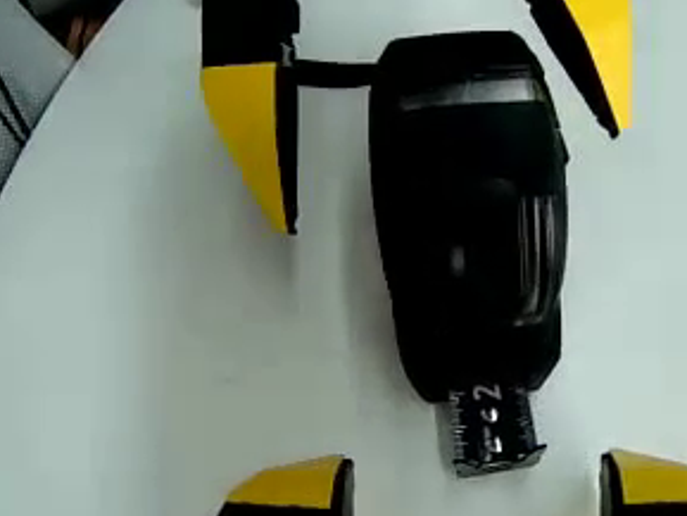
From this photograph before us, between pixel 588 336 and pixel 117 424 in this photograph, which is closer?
pixel 588 336

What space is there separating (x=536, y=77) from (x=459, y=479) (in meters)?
0.113

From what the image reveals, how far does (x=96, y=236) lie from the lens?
0.750 feet

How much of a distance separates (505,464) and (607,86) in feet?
0.349

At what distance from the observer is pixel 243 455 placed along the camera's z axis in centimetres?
15.6

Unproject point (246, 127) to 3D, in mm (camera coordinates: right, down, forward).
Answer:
(-27, -33, 128)

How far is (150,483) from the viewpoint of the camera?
0.156 m

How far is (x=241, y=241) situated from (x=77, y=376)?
93 mm

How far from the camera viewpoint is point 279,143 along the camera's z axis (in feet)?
0.421

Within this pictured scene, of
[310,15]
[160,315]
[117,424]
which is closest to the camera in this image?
[117,424]

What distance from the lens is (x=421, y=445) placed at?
14.5cm

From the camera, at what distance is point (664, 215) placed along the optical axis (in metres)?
0.167

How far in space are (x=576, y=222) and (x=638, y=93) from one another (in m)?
0.094

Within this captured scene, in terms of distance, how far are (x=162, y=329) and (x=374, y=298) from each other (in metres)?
0.085

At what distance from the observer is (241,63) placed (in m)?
0.122

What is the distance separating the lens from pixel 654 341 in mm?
142

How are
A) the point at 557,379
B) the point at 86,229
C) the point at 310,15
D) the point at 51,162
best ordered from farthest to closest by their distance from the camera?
the point at 310,15
the point at 51,162
the point at 86,229
the point at 557,379

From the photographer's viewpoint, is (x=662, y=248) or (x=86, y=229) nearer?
(x=662, y=248)

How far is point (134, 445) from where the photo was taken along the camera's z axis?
16.5cm

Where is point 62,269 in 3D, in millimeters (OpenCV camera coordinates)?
(-141, 8, 222)

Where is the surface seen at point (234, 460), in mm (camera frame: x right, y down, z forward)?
(-39, 66, 155)
